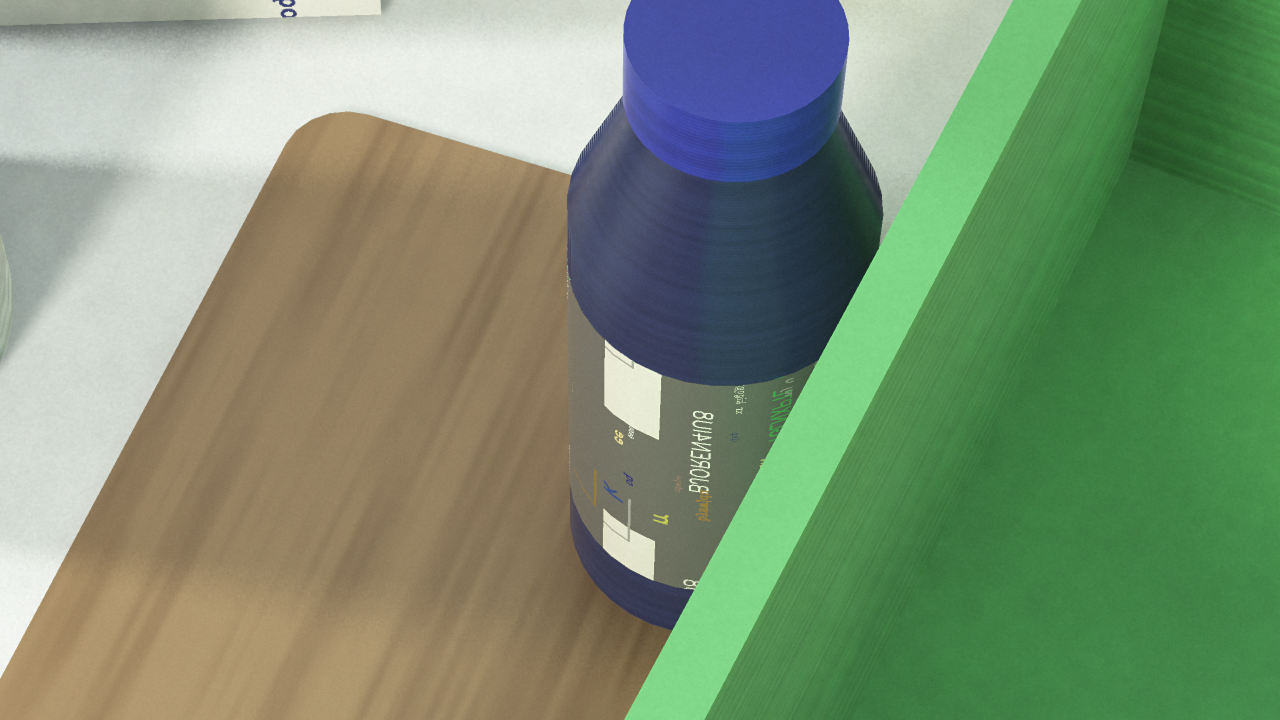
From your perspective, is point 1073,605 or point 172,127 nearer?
point 1073,605

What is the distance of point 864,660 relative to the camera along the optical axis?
466 millimetres

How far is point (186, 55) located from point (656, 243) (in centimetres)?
17.4

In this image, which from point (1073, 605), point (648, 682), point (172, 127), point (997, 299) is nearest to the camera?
point (648, 682)

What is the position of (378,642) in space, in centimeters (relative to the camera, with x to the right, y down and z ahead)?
(-4.3, 4.6, 48.9)

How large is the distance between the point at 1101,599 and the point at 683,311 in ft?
0.372

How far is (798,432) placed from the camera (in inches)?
14.61

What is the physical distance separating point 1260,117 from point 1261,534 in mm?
73

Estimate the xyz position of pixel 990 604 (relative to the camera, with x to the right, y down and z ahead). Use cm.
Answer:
(5.7, 4.0, 49.1)

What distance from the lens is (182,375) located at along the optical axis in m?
0.517

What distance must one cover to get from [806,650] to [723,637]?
51 millimetres

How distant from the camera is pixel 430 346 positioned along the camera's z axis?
52.1cm

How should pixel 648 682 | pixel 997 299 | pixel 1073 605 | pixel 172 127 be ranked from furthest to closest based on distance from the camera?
pixel 172 127, pixel 1073 605, pixel 997 299, pixel 648 682

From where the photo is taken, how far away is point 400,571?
0.496 metres

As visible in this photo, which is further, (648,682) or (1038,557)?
(1038,557)

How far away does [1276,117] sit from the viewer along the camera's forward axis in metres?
0.515

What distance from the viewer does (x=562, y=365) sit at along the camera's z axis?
1.703 feet

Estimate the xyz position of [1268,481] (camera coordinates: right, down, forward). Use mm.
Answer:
(106, 20, 505)

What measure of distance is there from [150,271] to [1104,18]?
183 mm

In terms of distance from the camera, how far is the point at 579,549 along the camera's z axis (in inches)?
19.52

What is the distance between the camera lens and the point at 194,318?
20.60 inches

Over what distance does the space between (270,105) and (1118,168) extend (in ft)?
0.507
